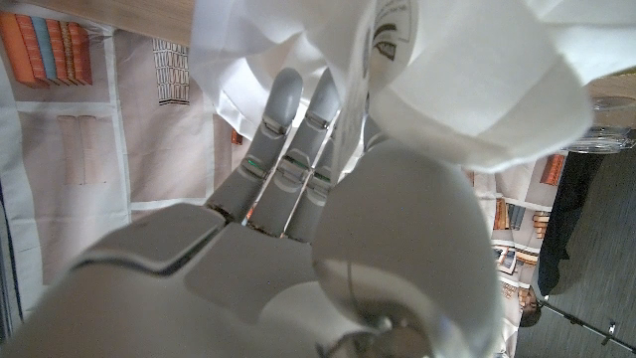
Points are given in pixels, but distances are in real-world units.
The distance from the spot at <160, 149> to the spot at <60, 87> is 7.7 in.
Looking at the spot at <516, 200> and the spot at <101, 130>, the one further back is the spot at <516, 200>.
Of the spot at <514, 300> and the spot at <142, 118>, the one in front from the camera's view is the spot at <142, 118>.
Along the camera's viewing axis, the spot at <141, 215> is 20.2 in out.
The camera's distance to the spot at <160, 149> comes out to 19.7 in.
